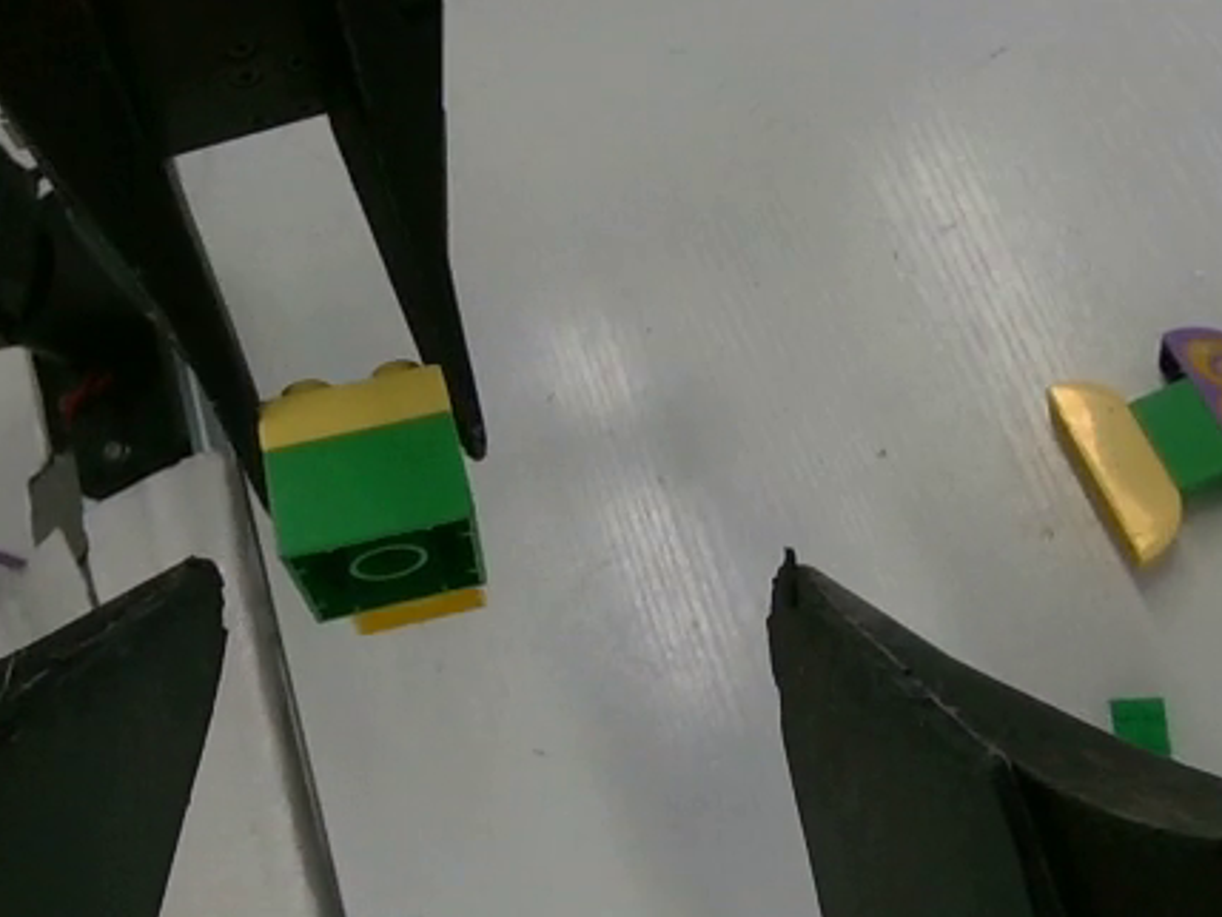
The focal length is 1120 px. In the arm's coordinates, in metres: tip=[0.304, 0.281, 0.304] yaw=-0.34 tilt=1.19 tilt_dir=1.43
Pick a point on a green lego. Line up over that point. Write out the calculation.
Green lego: pixel (1177, 422)
Going straight down, the gripper lands at: (875, 693)
Offset right in the image ≈ 0.104 m
Offset up in the image ≈ 0.080 m
Image right, in the arm's axes = (cos(yaw), sin(yaw)) = (cos(-0.34), sin(-0.34)) = (0.943, -0.333)
Image up, in the arm's axes = (-sin(yaw), cos(yaw)) = (0.333, 0.943)
Move = offset right × image right + offset up × image up = 0.104 × (0.943, -0.333) + 0.080 × (0.333, 0.943) = (0.125, 0.041) m
Goal = tip + move = (0.304, 0.281) + (0.125, 0.041) = (0.429, 0.322) m
Length of the move = √(0.125² + 0.041²) = 0.132 m
Lined up before moving (within 0.02 m)? 0.132 ≥ 0.02, so no
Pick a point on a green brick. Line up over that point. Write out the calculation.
Green brick: pixel (374, 516)
Going straight down, the gripper lands at: (875, 693)
Offset right in the image ≈ -0.028 m
Offset up in the image ≈ 0.014 m
Image right, in the arm's axes = (cos(yaw), sin(yaw)) = (cos(-0.34), sin(-0.34)) = (0.943, -0.333)
Image up, in the arm's axes = (-sin(yaw), cos(yaw)) = (0.333, 0.943)
Move = offset right × image right + offset up × image up = -0.028 × (0.943, -0.333) + 0.014 × (0.333, 0.943) = (-0.022, 0.023) m
Goal = tip + move = (0.304, 0.281) + (-0.022, 0.023) = (0.282, 0.304) m
Length of the move = √((-0.022)² + 0.023²) = 0.032 m
Lined up before moving (within 0.02 m)? 0.032 ≥ 0.02, so no
